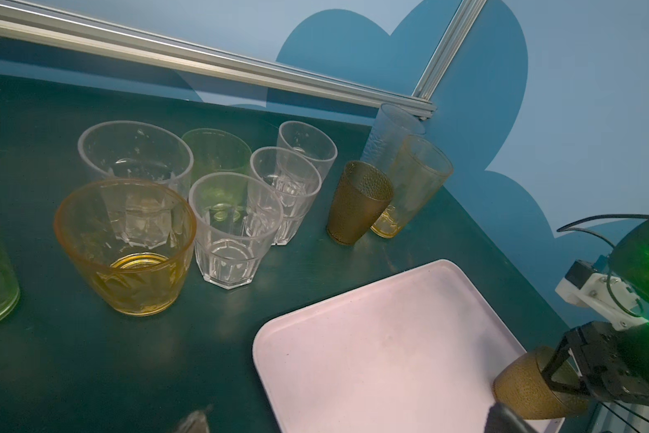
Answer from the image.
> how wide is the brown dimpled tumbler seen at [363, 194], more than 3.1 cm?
Yes.
